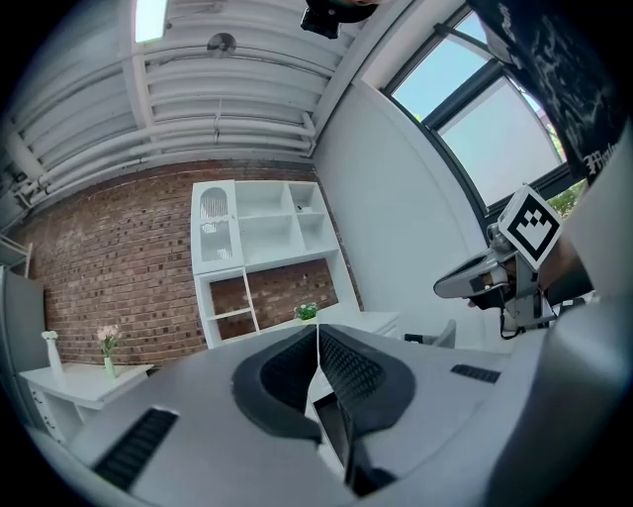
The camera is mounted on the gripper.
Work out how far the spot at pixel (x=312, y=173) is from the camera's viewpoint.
Looks like 177 cm.

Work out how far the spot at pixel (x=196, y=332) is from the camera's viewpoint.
Looks like 82 cm.

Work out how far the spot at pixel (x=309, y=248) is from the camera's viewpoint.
Looks like 132 cm.

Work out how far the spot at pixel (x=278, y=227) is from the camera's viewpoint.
Looks like 121 cm.

